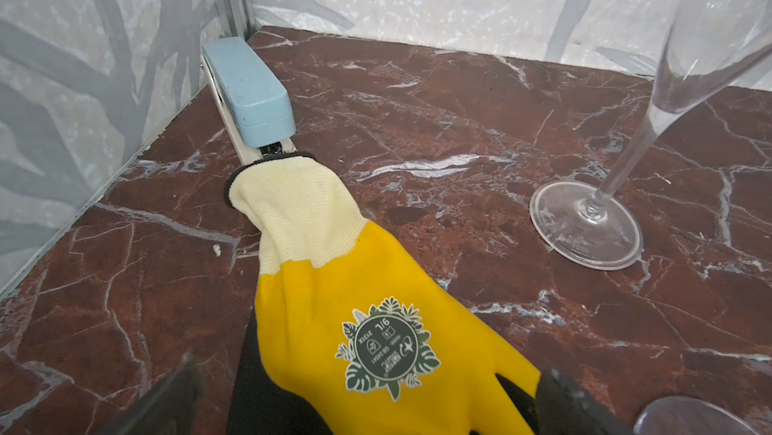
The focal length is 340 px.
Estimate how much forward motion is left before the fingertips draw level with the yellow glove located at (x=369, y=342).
4 centimeters.
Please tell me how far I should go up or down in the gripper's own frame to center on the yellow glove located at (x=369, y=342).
Down 3 centimeters.
